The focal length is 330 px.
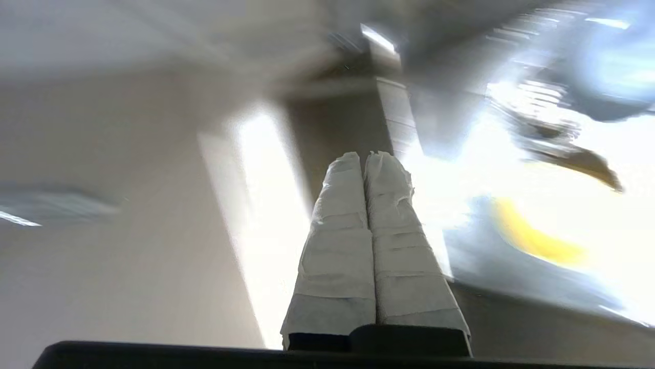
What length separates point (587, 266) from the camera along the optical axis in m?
0.408

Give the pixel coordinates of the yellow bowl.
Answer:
[538,240]

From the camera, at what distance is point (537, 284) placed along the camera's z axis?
46.9 centimetres

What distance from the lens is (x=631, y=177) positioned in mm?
350

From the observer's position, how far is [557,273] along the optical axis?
44.0cm

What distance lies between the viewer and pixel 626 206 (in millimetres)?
358

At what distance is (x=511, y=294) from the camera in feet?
1.645

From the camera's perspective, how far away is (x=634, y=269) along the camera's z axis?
0.372 m
